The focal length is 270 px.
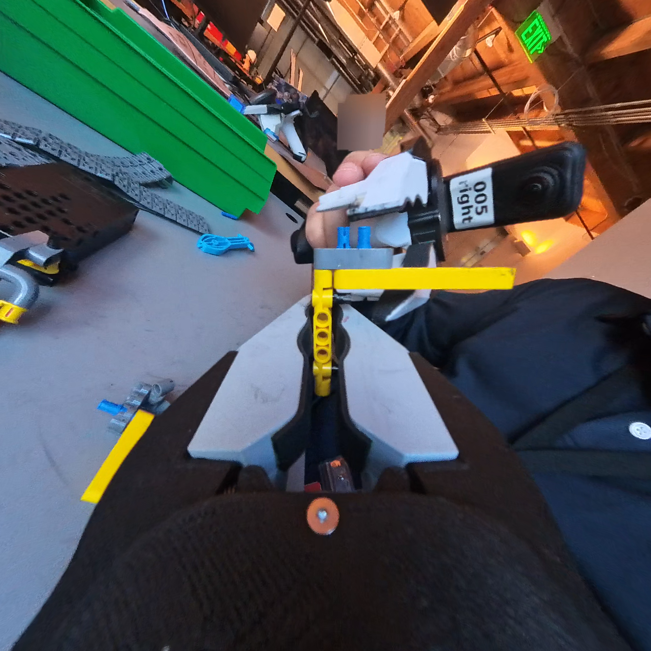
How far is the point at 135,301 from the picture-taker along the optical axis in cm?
19.9

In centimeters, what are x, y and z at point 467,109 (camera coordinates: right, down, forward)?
(252.6, -385.3, 486.1)

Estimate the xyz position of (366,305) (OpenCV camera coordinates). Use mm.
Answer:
(21, -10, 141)

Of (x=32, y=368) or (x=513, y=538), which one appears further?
(x=32, y=368)

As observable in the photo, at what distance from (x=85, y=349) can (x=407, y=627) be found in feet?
0.62

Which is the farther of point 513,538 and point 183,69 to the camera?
point 183,69

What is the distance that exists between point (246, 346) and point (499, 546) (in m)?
0.08

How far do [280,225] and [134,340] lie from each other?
0.43m

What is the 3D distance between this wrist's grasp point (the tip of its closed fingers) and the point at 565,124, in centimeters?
475.0

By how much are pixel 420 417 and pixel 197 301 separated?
223 mm

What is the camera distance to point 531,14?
274.8 centimetres

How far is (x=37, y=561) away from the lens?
0.318 ft

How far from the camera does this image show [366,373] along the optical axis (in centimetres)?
8.6

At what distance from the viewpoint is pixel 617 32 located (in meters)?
2.70

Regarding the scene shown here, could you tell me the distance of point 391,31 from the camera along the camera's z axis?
15.921ft

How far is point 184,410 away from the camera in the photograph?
0.07 metres

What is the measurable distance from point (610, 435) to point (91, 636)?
0.31m

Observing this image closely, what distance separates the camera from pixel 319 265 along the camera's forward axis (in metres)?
0.11

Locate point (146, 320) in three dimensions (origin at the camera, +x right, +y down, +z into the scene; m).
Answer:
(-0.127, -0.003, 0.194)

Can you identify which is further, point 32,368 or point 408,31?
point 408,31

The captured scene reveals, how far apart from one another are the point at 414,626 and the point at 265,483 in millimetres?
33

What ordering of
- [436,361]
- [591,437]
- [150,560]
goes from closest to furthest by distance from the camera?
[150,560]
[591,437]
[436,361]

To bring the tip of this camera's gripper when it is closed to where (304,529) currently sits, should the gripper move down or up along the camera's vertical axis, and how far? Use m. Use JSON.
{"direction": "down", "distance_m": 0.051}

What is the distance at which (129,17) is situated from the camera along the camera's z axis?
1.271 feet

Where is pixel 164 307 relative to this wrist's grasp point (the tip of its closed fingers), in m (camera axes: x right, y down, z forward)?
(-0.125, 0.001, 0.060)

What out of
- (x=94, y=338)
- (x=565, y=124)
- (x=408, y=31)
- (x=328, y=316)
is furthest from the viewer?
(x=408, y=31)

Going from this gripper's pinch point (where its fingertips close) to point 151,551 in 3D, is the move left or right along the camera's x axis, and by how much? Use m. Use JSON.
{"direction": "left", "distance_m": 0.029}
